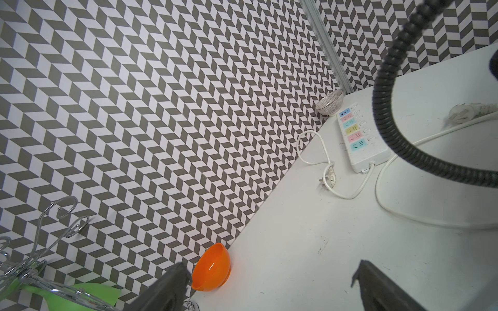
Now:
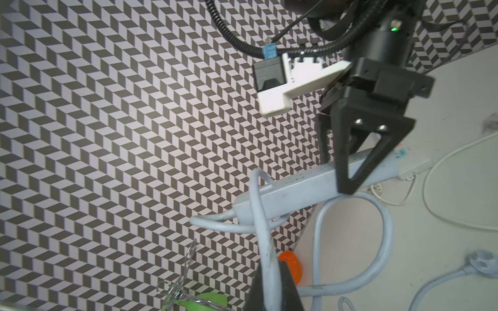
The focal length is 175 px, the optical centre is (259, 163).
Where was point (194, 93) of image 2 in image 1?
[130, 17]
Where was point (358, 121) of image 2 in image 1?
moved
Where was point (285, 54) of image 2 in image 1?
moved
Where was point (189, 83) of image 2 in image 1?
[123, 1]
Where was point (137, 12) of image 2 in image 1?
out of view
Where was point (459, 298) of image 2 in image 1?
out of view
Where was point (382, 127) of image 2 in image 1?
moved
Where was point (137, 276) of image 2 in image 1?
out of view
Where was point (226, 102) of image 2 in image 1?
[173, 45]
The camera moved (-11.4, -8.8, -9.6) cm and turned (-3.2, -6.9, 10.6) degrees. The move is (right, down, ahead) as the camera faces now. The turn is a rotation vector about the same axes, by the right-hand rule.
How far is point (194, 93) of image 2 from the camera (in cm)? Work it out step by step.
Same point in image 1: (130, 17)
Lens distortion: small, but non-square pixels can throw off triangulation
Estimated depth ≈ 52.0 cm
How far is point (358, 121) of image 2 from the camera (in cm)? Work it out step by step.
Same point in image 1: it moved, so can't triangulate
Estimated depth ≈ 15.4 cm
